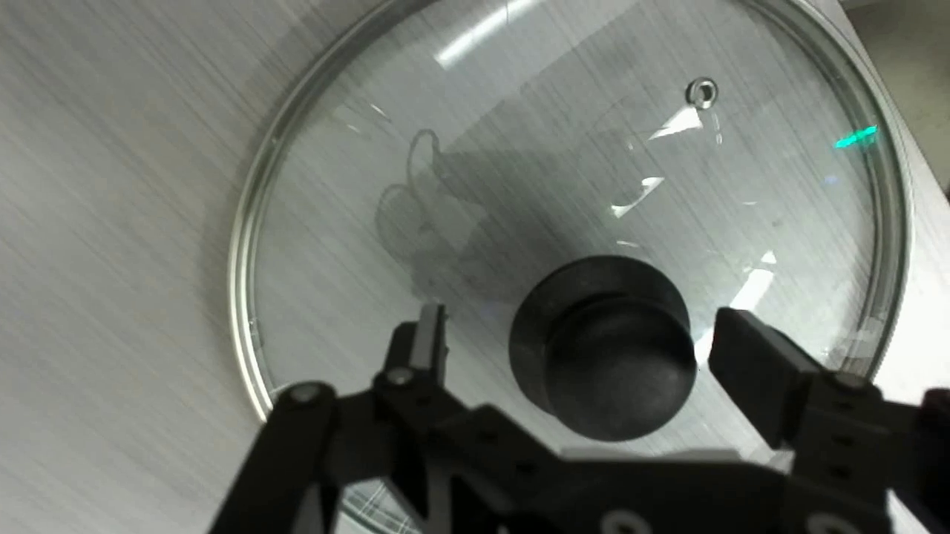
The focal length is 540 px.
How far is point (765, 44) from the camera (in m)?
0.193
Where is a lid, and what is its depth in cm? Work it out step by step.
Location: (522, 136)
Opposite edges: (243, 202), (906, 237)
Size in pixels = √((906 − 243)² + (237 − 202)²) = 664 px
True size ≈ 25.3 cm
Distance from the camera = focal length × true size / size in pixels = 540 × 25.3 / 664 = 20.6 cm
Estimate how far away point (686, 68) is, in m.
0.194
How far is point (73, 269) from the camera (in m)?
0.200
